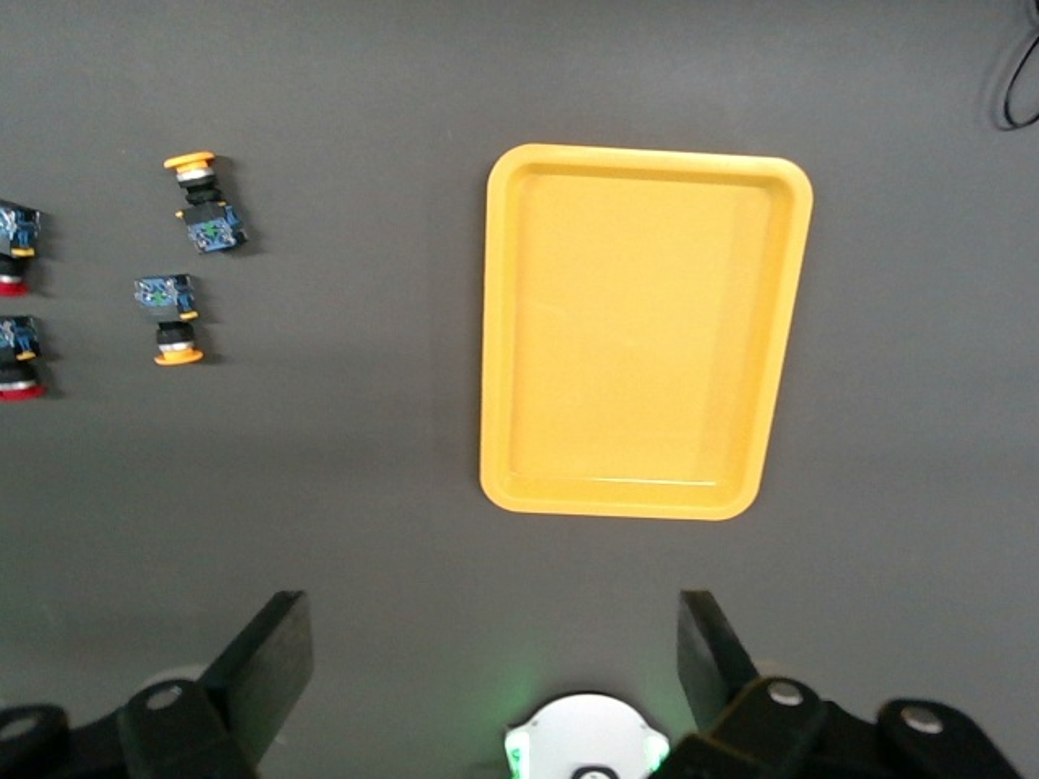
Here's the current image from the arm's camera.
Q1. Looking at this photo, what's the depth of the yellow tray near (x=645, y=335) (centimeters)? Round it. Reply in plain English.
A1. Maybe 58 cm.

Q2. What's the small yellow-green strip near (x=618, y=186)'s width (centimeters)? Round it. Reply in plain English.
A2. I can't answer that: there isn't a small yellow-green strip in the photo.

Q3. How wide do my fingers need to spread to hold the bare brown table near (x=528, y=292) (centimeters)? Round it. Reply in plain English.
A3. I can't find the bare brown table in this picture.

